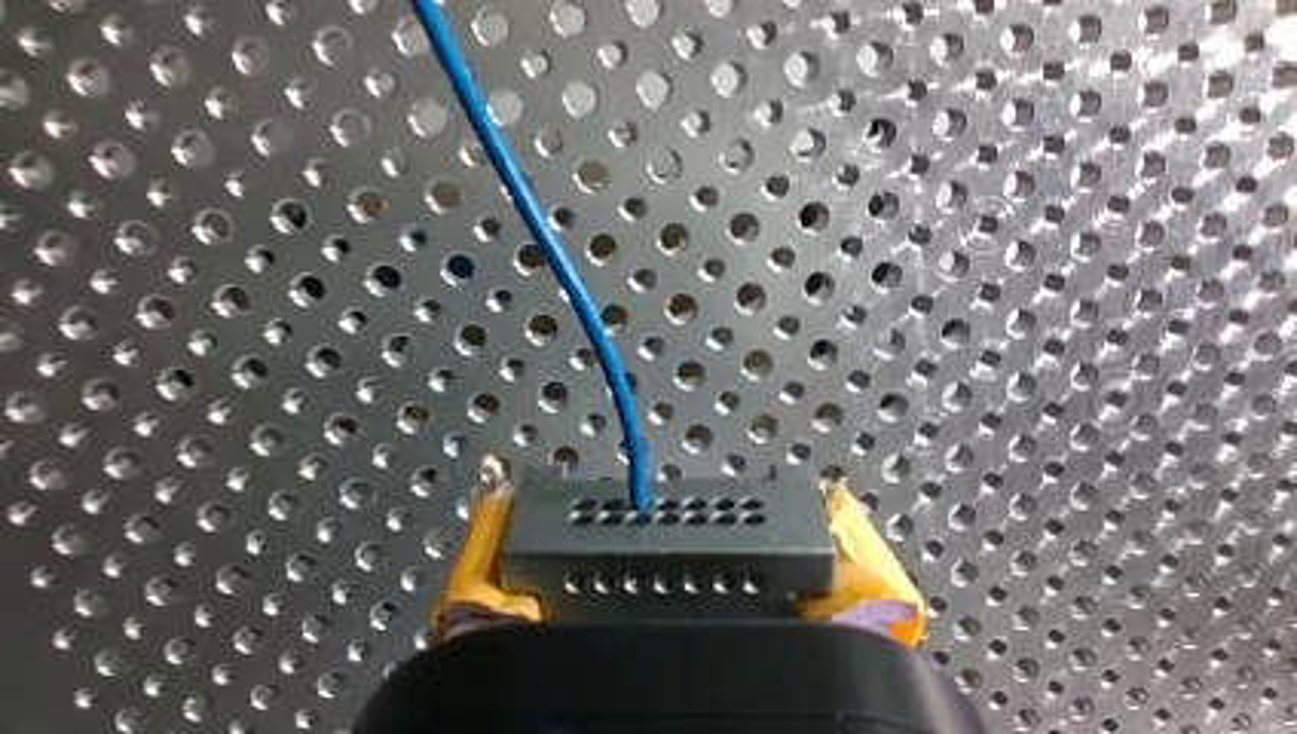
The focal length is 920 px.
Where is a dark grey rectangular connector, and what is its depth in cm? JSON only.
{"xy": [726, 552], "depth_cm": 12.1}
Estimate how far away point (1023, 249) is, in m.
0.28
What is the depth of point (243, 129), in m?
0.24
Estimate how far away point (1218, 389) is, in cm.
29.1
